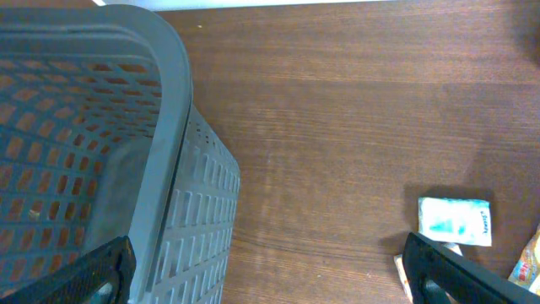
How far should the hand move laterally to line up with the teal packet at (453, 221)?
A: right: 227 millimetres
B: left: 227 millimetres
A: right: 227 millimetres
How far should the hand move laterally to line up with the grey basket at (84, 127)?
A: left: 259 millimetres
B: right: 259 millimetres
A: left: 259 millimetres
Approach-axis distance from fingertips to the teal packet at (453, 221), please.
A: 195 millimetres
B: 293 millimetres
A: 195 millimetres
How much more must the gripper move forward for its fingers to be level with the grey basket at (84, 127)?
A: 408 millimetres
B: 283 millimetres
B: 283 millimetres
